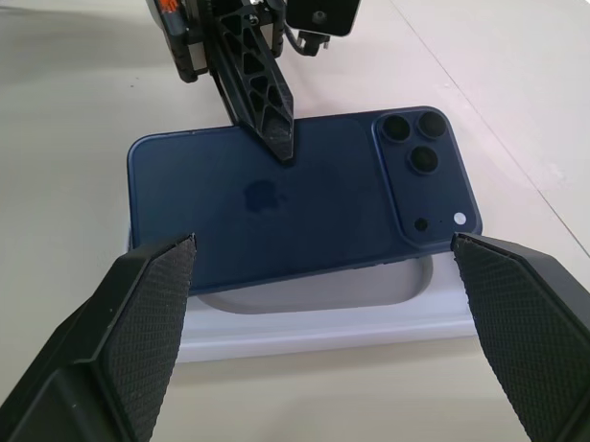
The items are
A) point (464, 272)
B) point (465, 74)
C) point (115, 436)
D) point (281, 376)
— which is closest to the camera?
point (115, 436)

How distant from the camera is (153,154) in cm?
16.6

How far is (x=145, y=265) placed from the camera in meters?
0.072

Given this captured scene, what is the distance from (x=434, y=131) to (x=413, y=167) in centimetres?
2.5

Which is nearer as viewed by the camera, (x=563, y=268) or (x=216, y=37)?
(x=563, y=268)

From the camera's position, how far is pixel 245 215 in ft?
0.530

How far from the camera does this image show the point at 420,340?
169mm

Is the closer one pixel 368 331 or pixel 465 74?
pixel 368 331

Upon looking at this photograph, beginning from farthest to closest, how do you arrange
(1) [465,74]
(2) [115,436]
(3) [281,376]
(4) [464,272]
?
(1) [465,74], (3) [281,376], (4) [464,272], (2) [115,436]

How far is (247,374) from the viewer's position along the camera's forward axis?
0.501ft

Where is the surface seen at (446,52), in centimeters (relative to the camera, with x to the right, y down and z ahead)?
(14.8, -16.5, 36.6)

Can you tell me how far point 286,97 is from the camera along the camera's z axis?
0.172 metres

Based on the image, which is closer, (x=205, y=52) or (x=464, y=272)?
(x=464, y=272)

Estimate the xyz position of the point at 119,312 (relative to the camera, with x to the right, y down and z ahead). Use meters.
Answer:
(-0.029, 0.015, 0.062)

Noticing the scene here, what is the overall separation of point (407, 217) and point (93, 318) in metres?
0.140

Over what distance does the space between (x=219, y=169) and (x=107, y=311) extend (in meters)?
0.110

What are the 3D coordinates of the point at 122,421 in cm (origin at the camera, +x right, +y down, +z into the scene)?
(-2.8, 3.3, 6.1)

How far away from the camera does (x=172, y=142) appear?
0.167 m

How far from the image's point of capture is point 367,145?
179 millimetres

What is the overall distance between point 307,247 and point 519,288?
9.7 cm

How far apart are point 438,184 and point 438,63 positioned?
0.743ft

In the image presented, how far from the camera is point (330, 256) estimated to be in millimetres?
162

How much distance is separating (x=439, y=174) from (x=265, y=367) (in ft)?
0.389
